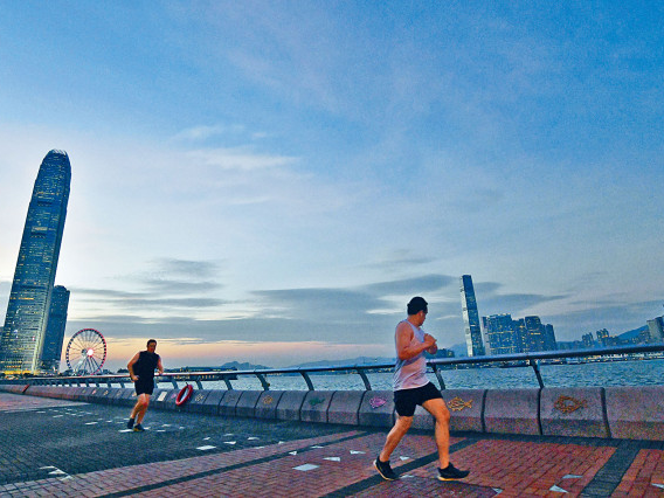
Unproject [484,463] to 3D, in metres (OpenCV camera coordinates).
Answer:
(1.96, 2.79, 4.99)

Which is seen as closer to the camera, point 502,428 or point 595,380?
point 502,428

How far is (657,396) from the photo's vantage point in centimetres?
572

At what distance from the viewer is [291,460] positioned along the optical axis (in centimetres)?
558

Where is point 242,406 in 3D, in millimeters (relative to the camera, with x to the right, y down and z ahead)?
(-2583, 4541, 10707)

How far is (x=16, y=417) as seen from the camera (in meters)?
11.8

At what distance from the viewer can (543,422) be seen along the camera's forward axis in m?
6.35

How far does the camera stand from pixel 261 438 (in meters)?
7.33

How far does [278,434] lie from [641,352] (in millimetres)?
6411

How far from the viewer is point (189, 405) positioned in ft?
40.3

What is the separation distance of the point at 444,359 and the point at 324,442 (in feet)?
8.71

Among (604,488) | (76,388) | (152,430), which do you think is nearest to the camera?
(604,488)

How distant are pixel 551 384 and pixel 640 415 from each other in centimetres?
6763

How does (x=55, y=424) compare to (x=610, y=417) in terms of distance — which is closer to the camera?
(x=610, y=417)

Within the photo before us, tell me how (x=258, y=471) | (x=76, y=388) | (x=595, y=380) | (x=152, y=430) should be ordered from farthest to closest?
(x=595, y=380)
(x=76, y=388)
(x=152, y=430)
(x=258, y=471)

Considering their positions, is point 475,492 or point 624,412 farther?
point 624,412

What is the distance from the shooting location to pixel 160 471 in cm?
509

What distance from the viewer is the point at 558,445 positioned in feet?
18.4

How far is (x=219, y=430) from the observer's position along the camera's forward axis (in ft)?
27.5

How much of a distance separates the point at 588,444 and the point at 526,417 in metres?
1.01

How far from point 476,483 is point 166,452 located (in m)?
4.92

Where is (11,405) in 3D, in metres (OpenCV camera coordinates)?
(-15.04, 7.36, 16.97)

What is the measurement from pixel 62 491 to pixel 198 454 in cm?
214
